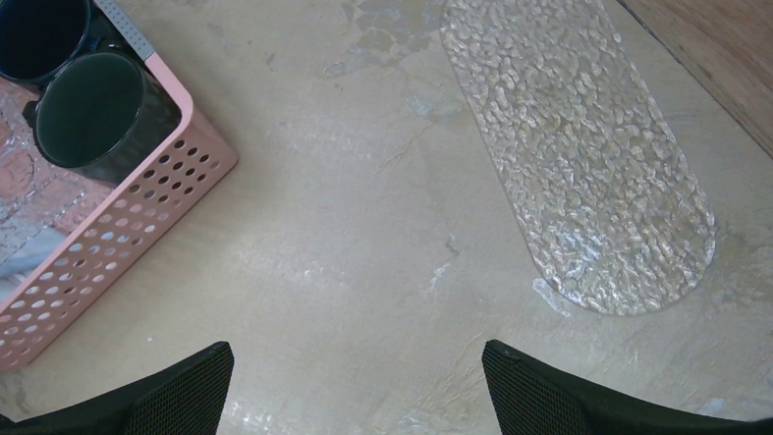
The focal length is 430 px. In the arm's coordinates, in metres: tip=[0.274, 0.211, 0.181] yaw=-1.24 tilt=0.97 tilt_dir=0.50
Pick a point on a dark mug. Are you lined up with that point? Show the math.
Dark mug: at (103, 117)
Going straight down, the gripper lands at: (412, 339)
Error right in the image ≈ -0.217 m
Error up in the image ≈ 0.162 m
Image right, in the arm's axes = (cos(yaw), sin(yaw)) = (cos(-1.24), sin(-1.24)) = (0.325, -0.946)
Image up, in the arm's axes = (-sin(yaw), cos(yaw)) = (0.946, 0.325)
Move = error right × image right + error up × image up = -0.217 × (0.325, -0.946) + 0.162 × (0.946, 0.325) = (0.083, 0.258) m
Goal = tip + move = (0.274, 0.211) + (0.083, 0.258) = (0.357, 0.469) m
Length of the move = √(0.083² + 0.258²) = 0.271 m
Lined up (within 0.02 m)? 0.271 ≥ 0.02, so no
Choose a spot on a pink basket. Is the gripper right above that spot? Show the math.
Pink basket: at (11, 331)
Going straight down, the gripper lands at: (412, 339)
Error right in the image ≈ -0.291 m
Error up in the image ≈ 0.006 m
Image right, in the arm's axes = (cos(yaw), sin(yaw)) = (cos(-1.24), sin(-1.24)) = (0.325, -0.946)
Image up, in the arm's axes = (-sin(yaw), cos(yaw)) = (0.946, 0.325)
Move = error right × image right + error up × image up = -0.291 × (0.325, -0.946) + 0.006 × (0.946, 0.325) = (-0.089, 0.277) m
Goal = tip + move = (0.274, 0.211) + (-0.089, 0.277) = (0.185, 0.488) m
Length of the move = √((-0.089)² + 0.277²) = 0.291 m
Lined up (within 0.02 m)? 0.291 ≥ 0.02, so no
